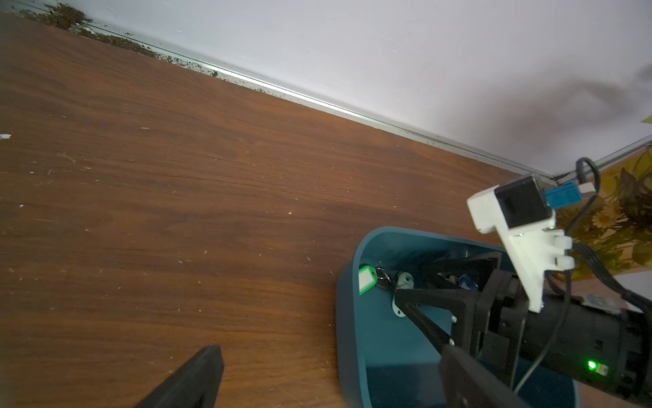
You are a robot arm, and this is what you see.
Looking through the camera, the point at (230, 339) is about 7.6 inches away.
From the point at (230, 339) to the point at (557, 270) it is 10.5 inches.
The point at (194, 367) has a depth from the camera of 3.0 inches.
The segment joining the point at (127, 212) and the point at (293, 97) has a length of 10.1 inches.
